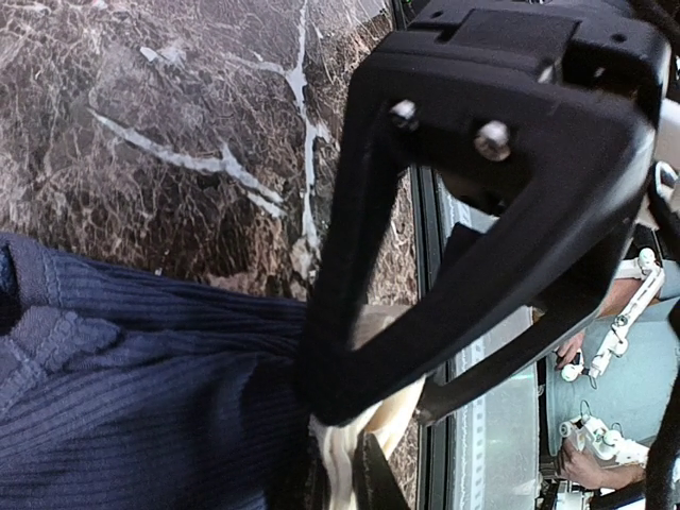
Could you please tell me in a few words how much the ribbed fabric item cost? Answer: Sorry, the photo can't show that.
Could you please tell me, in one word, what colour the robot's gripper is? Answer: Black
Between the spot at (137, 405) and the spot at (217, 176), what's closest to the camera? Answer: The spot at (137, 405).
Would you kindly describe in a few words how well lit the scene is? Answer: Bright enough to see clearly.
